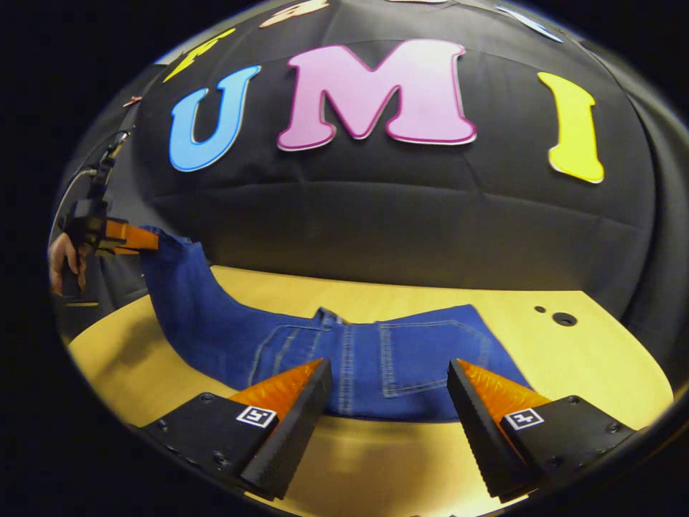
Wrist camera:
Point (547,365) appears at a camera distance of 18.6 centimeters.
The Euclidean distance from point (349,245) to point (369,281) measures 11.7 centimeters.
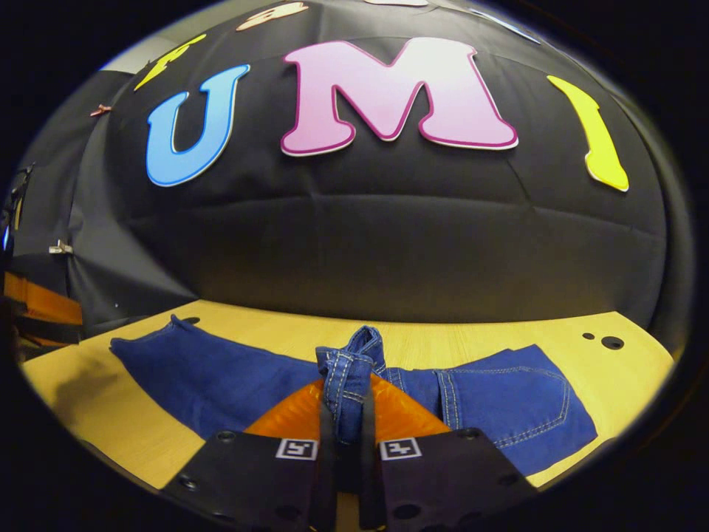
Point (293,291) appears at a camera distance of 47.2 centimeters.
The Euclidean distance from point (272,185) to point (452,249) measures 32.8 centimeters.
